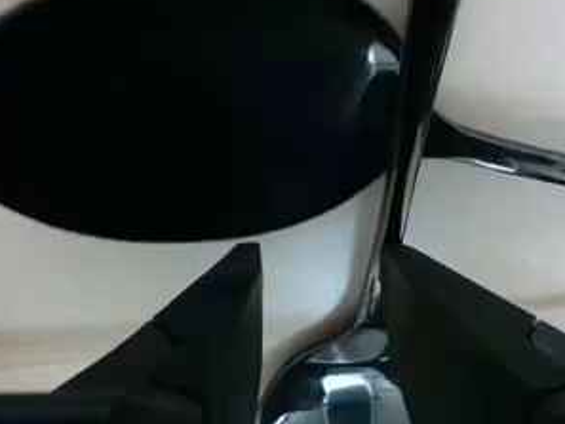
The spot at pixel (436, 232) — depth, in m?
The depth is 0.112 m.

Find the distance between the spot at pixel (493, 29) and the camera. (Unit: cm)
Around 9.1 cm.

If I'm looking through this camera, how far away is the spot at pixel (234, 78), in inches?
About 3.6 in from the camera.

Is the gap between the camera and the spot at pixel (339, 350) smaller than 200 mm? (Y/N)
Y

